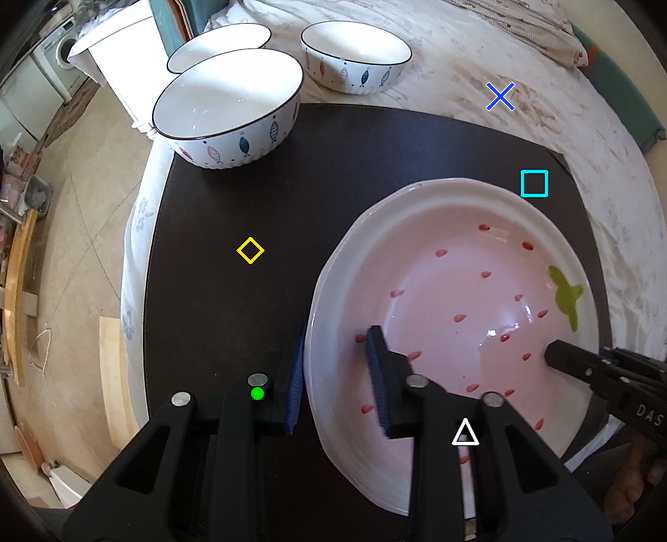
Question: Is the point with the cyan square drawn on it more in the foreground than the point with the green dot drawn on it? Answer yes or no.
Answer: No.

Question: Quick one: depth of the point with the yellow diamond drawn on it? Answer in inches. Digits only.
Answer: 6.4

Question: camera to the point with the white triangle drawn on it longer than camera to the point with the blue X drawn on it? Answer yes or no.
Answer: No.

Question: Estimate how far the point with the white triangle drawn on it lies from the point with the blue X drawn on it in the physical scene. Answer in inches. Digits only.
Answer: 16.0

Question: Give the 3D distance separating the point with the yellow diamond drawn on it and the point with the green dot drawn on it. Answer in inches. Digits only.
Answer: 4.3

